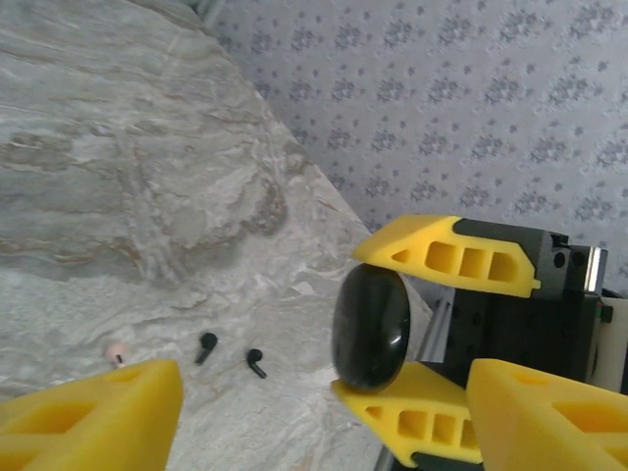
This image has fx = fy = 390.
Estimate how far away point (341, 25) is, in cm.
64.5
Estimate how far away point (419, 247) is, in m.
0.141
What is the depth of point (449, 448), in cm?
13.9
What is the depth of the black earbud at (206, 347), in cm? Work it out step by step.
True span ≈ 2.7 cm
Edge pixels: (204, 361), (209, 333)
Span in pixels = √((209 − 204)² + (361 − 333)²) = 28 px
Depth = focal length × true span / span in pixels = 390 × 2.7 / 28 = 37.6 cm
